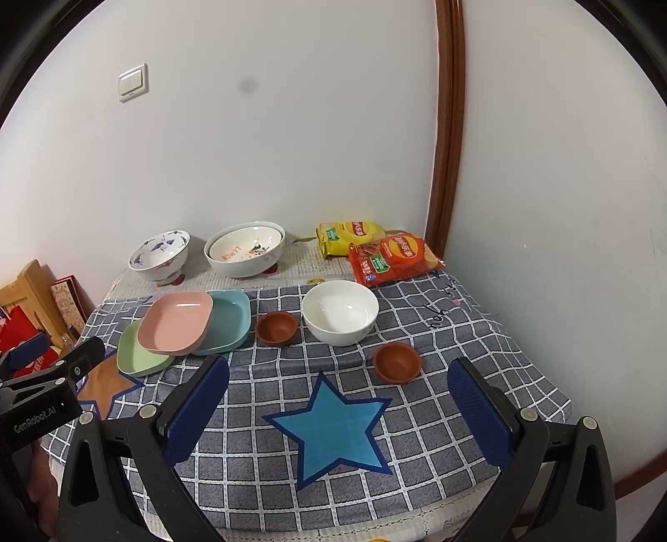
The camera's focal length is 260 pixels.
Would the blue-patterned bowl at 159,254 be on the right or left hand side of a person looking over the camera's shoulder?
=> Left
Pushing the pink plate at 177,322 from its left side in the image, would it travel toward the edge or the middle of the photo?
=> The middle
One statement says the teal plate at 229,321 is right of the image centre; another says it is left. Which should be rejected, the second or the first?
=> The first
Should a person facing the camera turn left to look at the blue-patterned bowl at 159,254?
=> No
